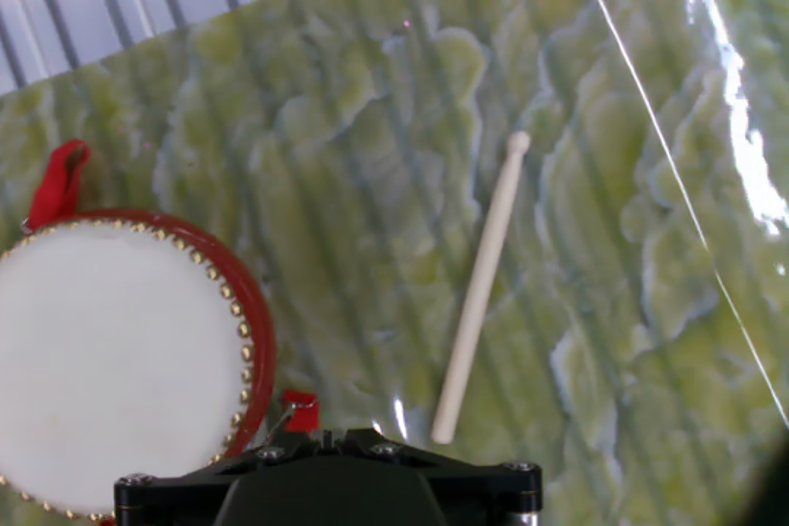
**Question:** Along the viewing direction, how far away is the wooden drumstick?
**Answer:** From the viewpoint of this photo, the wooden drumstick is 46.4 cm away.

